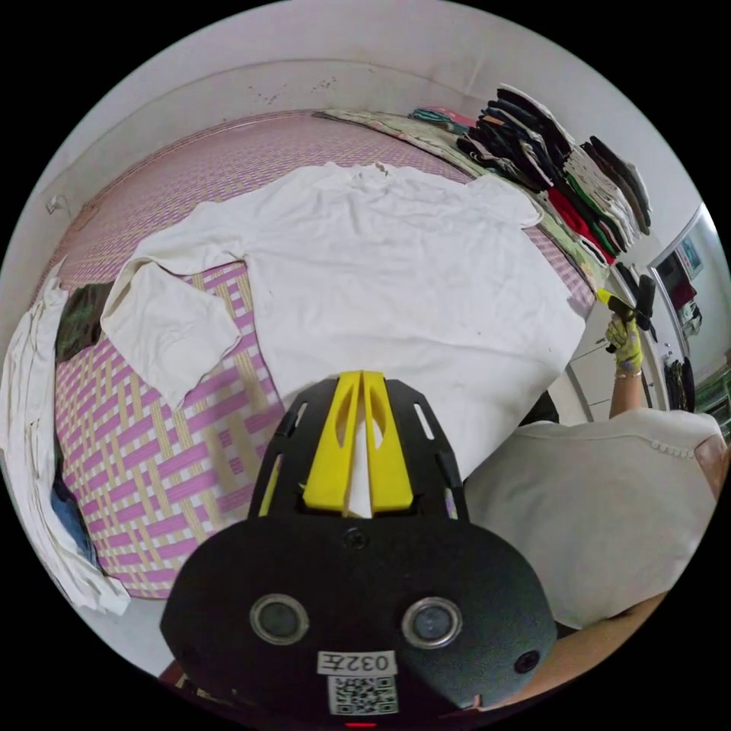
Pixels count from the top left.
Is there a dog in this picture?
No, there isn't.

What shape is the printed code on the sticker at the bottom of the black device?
The printed code is square.

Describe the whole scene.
A white garment is spread out on a pink-and-cream patterned woven surface, with a black gripper with yellow fingers in front of it. Stacks of folded clothes sit along the far right side, and more fabric lies along the left edge. A person in a pale top is on the right, with a gloved hand near another black and yellow tool.

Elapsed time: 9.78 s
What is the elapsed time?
9.78 s

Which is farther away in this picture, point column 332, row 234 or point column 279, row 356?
Point column 332, row 234

